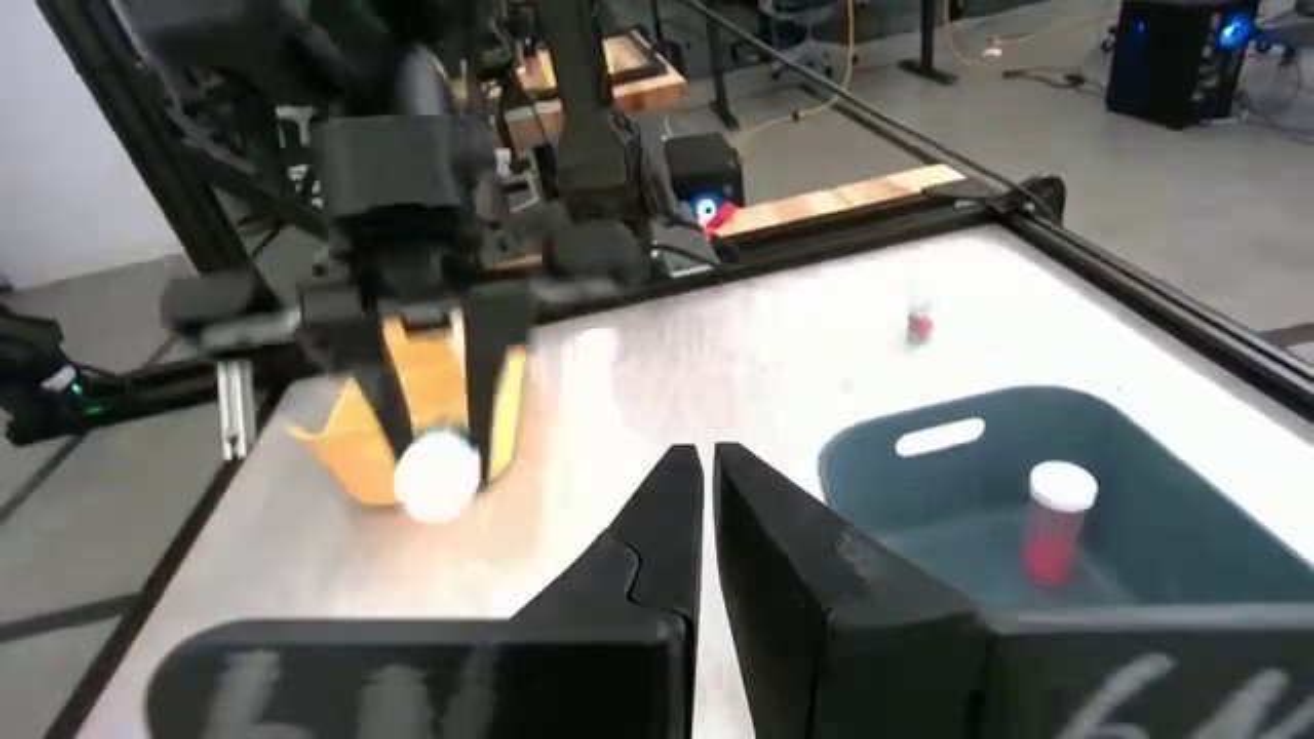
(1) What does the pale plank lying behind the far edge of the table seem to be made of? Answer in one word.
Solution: Wood
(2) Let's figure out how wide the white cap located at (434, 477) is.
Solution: about 31 millimeters
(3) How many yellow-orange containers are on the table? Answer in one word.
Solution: One
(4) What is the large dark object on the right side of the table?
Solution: It is a dark teal plastic bin with a slot handle.
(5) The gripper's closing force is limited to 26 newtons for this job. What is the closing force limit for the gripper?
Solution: The gripper's closing force is limited to 26 newtons.
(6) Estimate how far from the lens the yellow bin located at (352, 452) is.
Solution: about 427 millimeters
